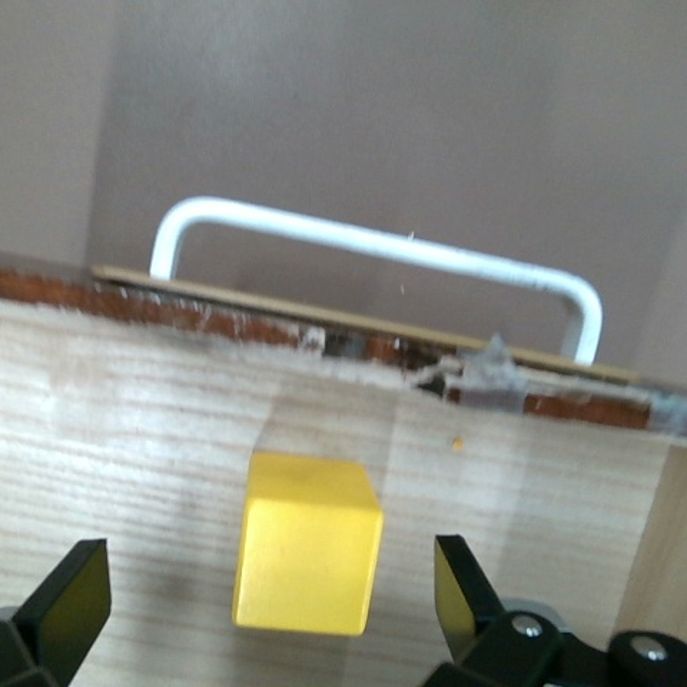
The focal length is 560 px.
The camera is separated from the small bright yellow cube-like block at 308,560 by 7.1 in.
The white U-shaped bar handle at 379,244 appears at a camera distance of 7.7 in.
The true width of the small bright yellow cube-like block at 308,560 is 1.8 in.
